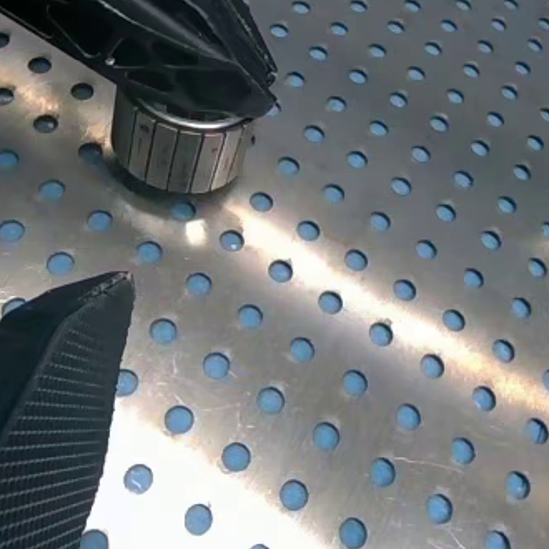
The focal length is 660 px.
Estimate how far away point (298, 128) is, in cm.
20.8
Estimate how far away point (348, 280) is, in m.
0.183
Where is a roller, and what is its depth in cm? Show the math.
Pixel: (180, 135)
Endpoints: (111, 133), (239, 162)
Size in the image = sqrt((239 - 111)^2 + (162 - 133)^2) = 131 px
True size ≈ 3.4 cm
Distance = focal length * true size / size in the image = 660 * 3.4 / 131 = 17.1 cm
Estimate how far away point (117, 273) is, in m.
0.097
